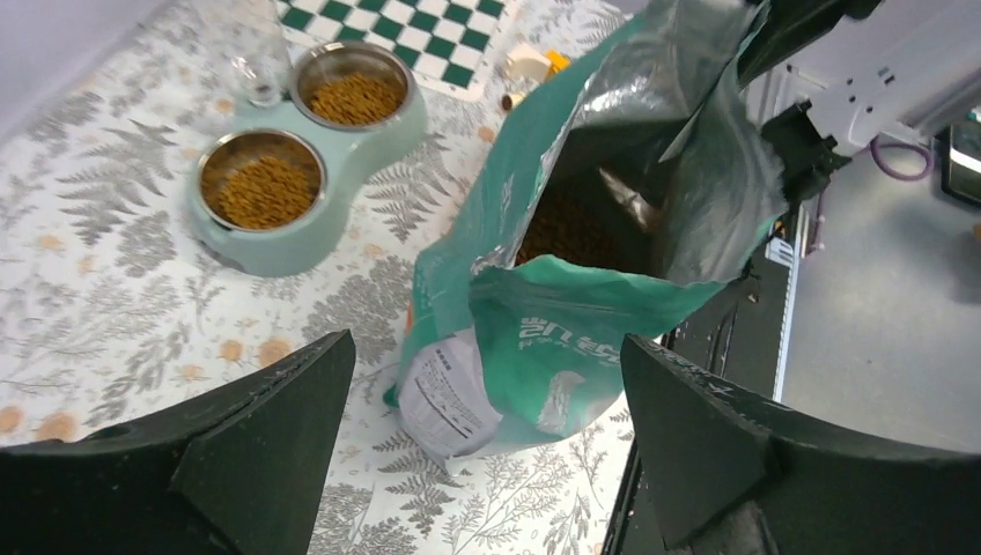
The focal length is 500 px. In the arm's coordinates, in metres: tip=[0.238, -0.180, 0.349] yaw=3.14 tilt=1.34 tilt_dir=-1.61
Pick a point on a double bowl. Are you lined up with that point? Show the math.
Double bowl: pixel (289, 249)
Where the gripper would land if lowered vertically: (434, 470)
Offset right in the picture: about -0.150 m
Offset up in the picture: about 0.192 m
Picture right, in the arm's axes = (cos(yaw), sin(yaw)) = (cos(3.14), sin(3.14)) = (-1.000, 0.002)
Picture up, in the arm's axes = (-sin(yaw), cos(yaw)) = (-0.002, -1.000)
Move = offset right * picture right + offset up * picture up = -0.150 * (-1.000, 0.002) + 0.192 * (-0.002, -1.000) = (0.150, -0.192) m
New position = tip + move = (0.238, -0.180) + (0.150, -0.192) = (0.388, -0.372) m
Length of the move = sqrt(0.150^2 + (-0.192)^2) = 0.244 m
Lined up (within 0.02 m)? 0.244 >= 0.02, so no
